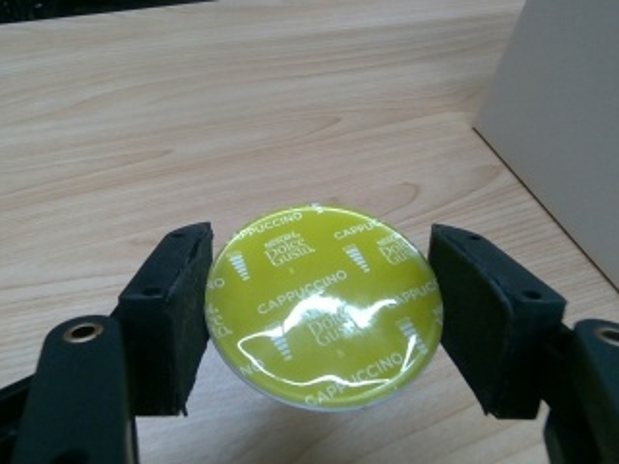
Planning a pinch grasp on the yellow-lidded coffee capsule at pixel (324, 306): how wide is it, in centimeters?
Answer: 5.0 cm.
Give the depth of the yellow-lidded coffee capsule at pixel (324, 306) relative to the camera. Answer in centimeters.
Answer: 8.7 cm.
